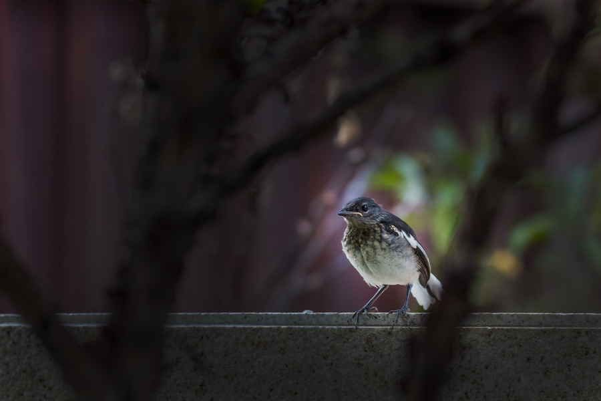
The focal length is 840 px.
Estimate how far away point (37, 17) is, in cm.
116.4
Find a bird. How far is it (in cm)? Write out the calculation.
Location: (387, 255)
Edges: (348, 202), (425, 309)
Apparent size = √((425 - 348)² + (309 - 202)²) = 132 px
Real size ≈ 12.5 cm
Distance from the camera = focal length × real size / apparent size = 840 × 12.5 / 132 = 79.5 cm
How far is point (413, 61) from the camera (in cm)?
45.7
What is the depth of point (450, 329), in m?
0.380
